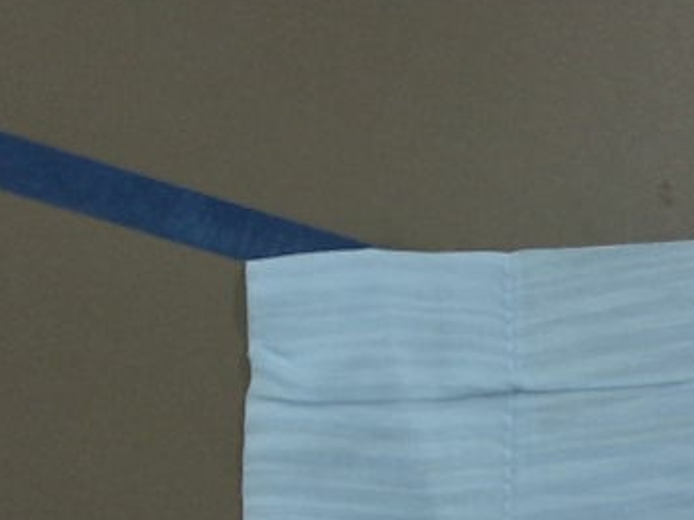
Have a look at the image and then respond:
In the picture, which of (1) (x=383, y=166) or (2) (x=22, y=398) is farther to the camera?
(1) (x=383, y=166)

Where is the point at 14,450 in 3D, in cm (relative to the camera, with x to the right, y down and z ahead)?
(-5.5, 3.2, 15.1)

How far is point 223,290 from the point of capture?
0.16 m

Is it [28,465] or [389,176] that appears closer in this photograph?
[28,465]

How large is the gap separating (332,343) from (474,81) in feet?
0.19

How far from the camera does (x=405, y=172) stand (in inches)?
6.83

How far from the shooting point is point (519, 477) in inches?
6.48

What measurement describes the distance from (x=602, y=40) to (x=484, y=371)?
71 millimetres

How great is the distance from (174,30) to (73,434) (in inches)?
2.93

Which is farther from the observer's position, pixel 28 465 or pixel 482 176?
pixel 482 176

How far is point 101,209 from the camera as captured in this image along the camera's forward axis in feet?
0.53

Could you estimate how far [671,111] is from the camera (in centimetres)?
18.6

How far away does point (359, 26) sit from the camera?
0.582 ft

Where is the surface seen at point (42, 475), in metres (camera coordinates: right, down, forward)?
(-0.051, 0.036, 0.151)

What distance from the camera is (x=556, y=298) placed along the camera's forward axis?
173mm

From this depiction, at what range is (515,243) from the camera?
6.88 inches

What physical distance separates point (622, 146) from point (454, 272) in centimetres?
4.4

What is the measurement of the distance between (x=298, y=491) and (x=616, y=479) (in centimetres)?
5.9

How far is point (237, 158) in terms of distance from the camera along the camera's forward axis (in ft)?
0.55

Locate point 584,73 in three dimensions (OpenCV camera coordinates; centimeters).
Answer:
(4.7, -3.6, 18.4)

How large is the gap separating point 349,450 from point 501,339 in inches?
1.38
